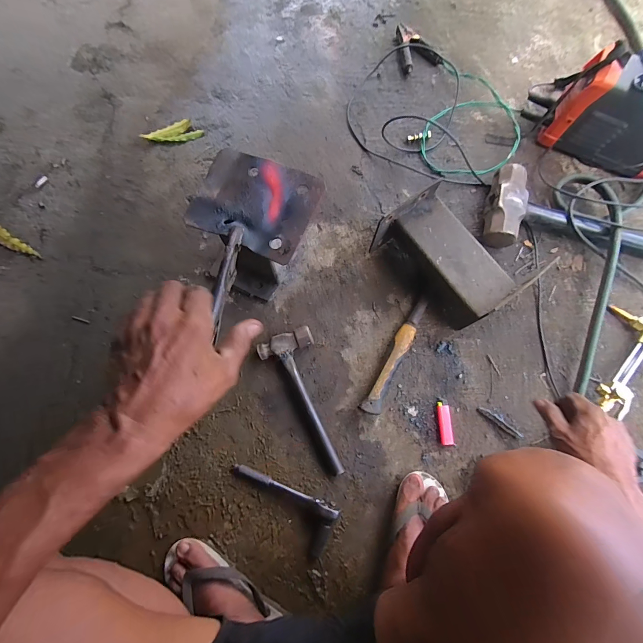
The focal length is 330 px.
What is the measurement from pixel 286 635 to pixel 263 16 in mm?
1193

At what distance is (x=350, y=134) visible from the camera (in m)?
0.742

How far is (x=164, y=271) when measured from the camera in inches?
26.40

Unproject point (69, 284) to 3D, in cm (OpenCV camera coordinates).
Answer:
(-49.9, -7.4, 65.4)

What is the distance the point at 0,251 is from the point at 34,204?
0.388 ft

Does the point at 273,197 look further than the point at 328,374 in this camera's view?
No

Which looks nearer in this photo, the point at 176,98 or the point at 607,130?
the point at 607,130

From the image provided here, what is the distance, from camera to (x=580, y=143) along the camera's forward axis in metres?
0.679

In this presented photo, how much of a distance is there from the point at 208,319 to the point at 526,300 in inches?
24.40

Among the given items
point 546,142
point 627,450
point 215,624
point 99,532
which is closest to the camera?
point 215,624

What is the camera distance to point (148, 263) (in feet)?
2.215

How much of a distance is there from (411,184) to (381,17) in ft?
1.532

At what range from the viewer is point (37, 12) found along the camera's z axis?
808mm

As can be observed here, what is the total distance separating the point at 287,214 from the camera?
0.437 metres

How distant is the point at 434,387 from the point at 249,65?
84.1 cm

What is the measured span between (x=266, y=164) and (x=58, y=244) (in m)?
0.524

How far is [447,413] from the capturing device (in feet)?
1.927

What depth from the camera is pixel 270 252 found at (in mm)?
434

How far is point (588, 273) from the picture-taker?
66.1 centimetres

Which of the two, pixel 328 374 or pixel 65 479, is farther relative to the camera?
pixel 328 374

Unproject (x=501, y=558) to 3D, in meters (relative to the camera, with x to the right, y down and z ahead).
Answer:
(0.118, 0.155, 0.216)

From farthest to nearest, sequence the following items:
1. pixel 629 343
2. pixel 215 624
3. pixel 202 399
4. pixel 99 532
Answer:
pixel 629 343 > pixel 99 532 > pixel 215 624 > pixel 202 399

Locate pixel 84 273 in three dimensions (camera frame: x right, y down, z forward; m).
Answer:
(-0.475, -0.097, 0.663)
